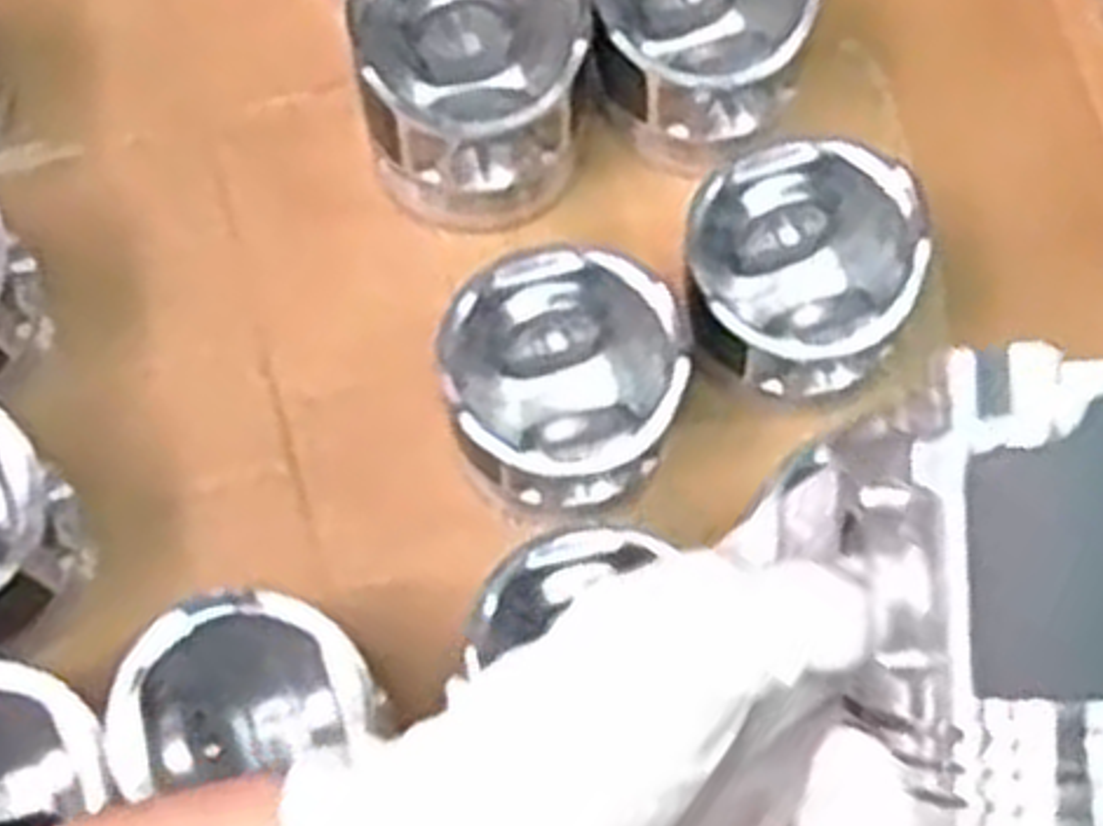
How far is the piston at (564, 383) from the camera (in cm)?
64.5
